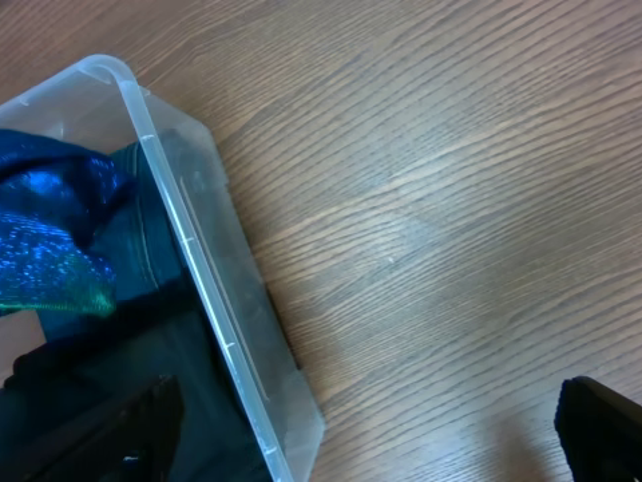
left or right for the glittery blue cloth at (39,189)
left

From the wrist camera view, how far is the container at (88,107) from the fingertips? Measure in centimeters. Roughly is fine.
roughly 38 centimetres

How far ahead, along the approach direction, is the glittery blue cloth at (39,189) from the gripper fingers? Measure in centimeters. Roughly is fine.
roughly 22 centimetres

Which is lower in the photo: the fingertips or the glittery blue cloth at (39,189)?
the fingertips

